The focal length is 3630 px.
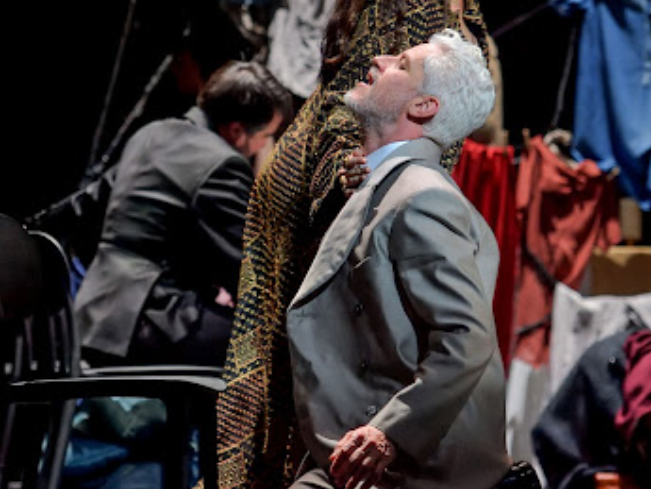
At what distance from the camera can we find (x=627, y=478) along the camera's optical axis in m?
11.3

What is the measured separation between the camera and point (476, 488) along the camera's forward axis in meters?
5.85

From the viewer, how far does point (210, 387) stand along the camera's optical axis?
243 inches

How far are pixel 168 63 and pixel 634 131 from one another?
6.29 feet

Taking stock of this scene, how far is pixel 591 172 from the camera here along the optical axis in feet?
45.2

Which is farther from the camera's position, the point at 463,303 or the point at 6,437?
the point at 6,437

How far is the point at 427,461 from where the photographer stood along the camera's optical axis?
18.9 feet

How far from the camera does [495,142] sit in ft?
45.1

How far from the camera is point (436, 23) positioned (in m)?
6.66

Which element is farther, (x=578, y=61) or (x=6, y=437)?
(x=578, y=61)

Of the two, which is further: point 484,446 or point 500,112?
point 500,112

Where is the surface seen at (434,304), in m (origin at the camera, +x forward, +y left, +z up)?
(5.72, -0.17, -0.10)

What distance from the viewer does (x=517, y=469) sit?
6032mm

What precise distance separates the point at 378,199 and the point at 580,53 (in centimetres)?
802

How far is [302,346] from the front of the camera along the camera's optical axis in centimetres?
596

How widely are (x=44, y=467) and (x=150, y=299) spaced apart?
1.78 feet

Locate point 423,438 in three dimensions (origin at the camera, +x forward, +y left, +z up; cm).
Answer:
(563, -15, -30)

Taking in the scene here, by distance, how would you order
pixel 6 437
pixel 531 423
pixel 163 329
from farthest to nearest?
pixel 531 423 > pixel 6 437 > pixel 163 329

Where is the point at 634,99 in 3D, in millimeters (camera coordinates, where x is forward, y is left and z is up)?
(13867, -1185, 556)

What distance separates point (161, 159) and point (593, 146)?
4.45 m

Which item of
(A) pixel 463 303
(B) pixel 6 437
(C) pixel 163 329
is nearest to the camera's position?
(A) pixel 463 303

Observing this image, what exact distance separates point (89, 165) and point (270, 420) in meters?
6.78

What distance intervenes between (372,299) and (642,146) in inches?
315
